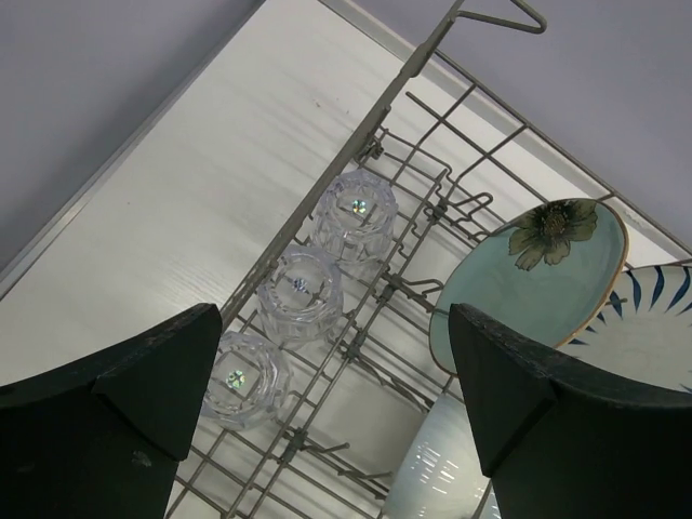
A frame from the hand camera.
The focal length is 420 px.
how much to nudge the hand left or right for the plate near (542,275)
[centimeters] Return JSON. Count right as positive.
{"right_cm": 18}
How much approach distance remains between the fingertips and the plate near (542,275)? [centimeters] Return JSON.
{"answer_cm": 14}
Are the gripper fingertips closer than 30 cm to the glossy white bowl near (440,483)? Return JSON.
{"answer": true}
